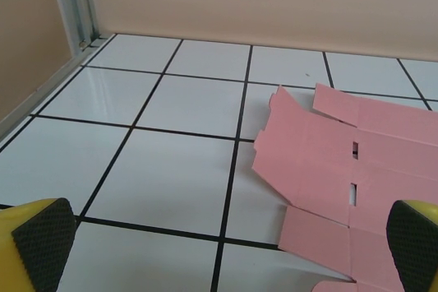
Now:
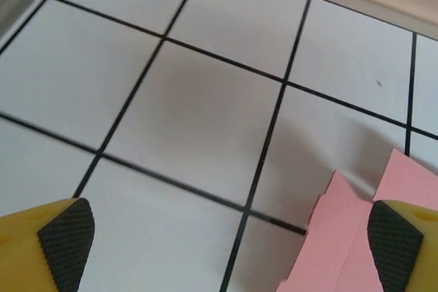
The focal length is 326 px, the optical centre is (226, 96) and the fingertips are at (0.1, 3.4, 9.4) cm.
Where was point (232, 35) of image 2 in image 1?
[206, 67]
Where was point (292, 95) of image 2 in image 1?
[253, 86]
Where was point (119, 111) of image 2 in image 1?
[141, 106]
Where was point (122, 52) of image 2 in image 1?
[137, 83]
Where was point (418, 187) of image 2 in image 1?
[341, 102]
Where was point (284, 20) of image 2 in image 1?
[238, 57]
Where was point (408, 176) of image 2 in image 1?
[330, 95]
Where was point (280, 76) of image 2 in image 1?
[242, 80]
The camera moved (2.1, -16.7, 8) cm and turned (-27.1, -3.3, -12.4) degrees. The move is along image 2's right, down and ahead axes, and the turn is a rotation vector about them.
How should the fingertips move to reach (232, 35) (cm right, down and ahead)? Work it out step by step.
In image 1: (206, 67)
Lens distortion: small
Corrected for the turn = (206, 67) rotated by (27.1, 3.3, 12.4) degrees = (250, -110)
Shift in y = -110 - 35 = -145 px
Pixels from centre = -110 - 96 = -206 px
Depth = (focal length · move down - pixels from centre · move ahead) / shift = (326 · (-16.7) - (-206) · 8) / (-145) = (-5444.2 - (-1648)) / (-145) = -3796.2 / (-145) = 26.2 cm
Right of the camera = (x - centre x) · depth / focal length = (232 - 226) · 26.2 / 326 = 0.5 cm
Down from the camera = (y - centre y) · depth / focal length = (35 - 96) · 26.2 / 326 = -4.9 cm
Offset = (right, down, depth) - fingertips = (0.5, -4.9, 26.2) - (0.1, 3.4, 9.4) = (0.4, -8.3, 16.8) cm
Would closing now pinch that exact spot? no
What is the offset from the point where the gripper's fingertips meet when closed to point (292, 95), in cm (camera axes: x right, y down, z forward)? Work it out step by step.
In image 1: (253, 86)
Lens distortion: small
Corrected for the turn = (253, 86) rotated by (27.1, 3.3, 12.4) degrees = (297, -73)
Shift in y = -73 - 95 = -168 px
Pixels from centre = -73 - 96 = -169 px
Depth = (focal length · move down - pixels from centre · move ahead) / shift = (326 · (-16.7) - (-169) · 8) / (-168) = (-5444.2 - (-1352)) / (-168) = -4092.2 / (-168) = 24.4 cm
Right of the camera = (x - centre x) · depth / focal length = (292 - 226) · 24.4 / 326 = 4.9 cm
Down from the camera = (y - centre y) · depth / focal length = (95 - 96) · 24.4 / 326 = -0.1 cm
Offset = (right, down, depth) - fingertips = (4.9, -0.1, 24.4) - (0.1, 3.4, 9.4) = (4.8, -3.5, 15.0) cm
Would closing now pinch that exact spot? no
